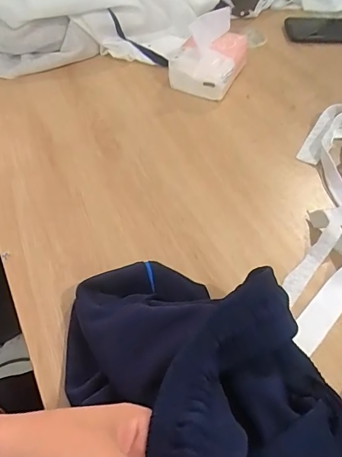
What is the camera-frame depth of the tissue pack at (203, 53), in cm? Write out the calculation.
Edges: (229, 7), (179, 91)
True span parallel to the image plane ~ 14.9 cm
Span in pixels = sqrt((229 - 179)**2 + (91 - 7)**2) = 98 px
Focal length ~ 410 px
Depth = focal length * true span / span in pixels = 410 * 14.9 / 98 = 62.3 cm
